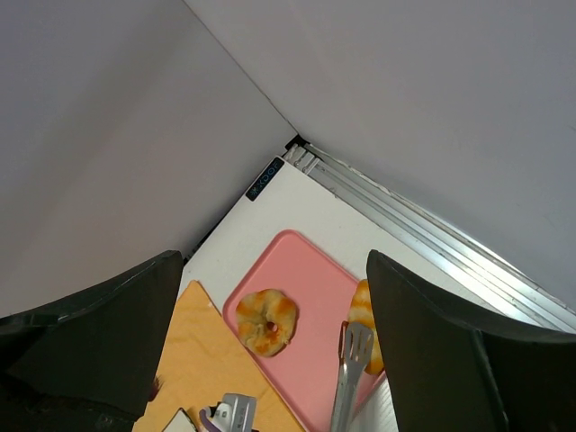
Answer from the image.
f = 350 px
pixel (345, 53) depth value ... 0.347 m.
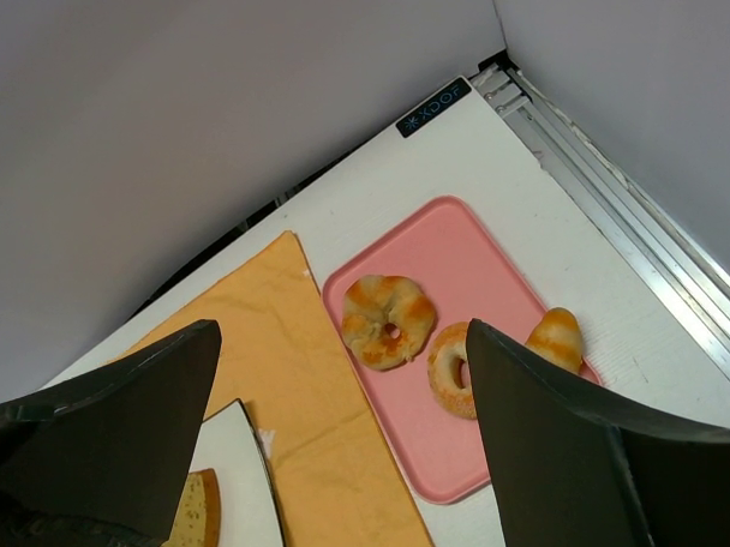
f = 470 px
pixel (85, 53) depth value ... 0.460 m.
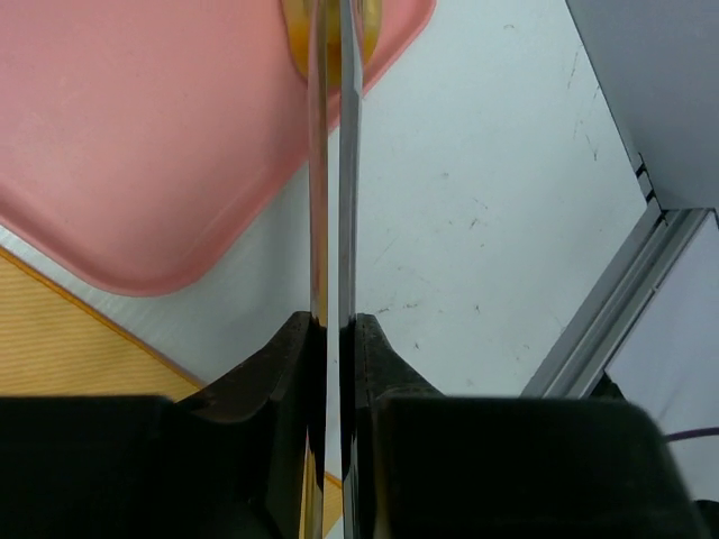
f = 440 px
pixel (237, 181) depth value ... 0.194 m.
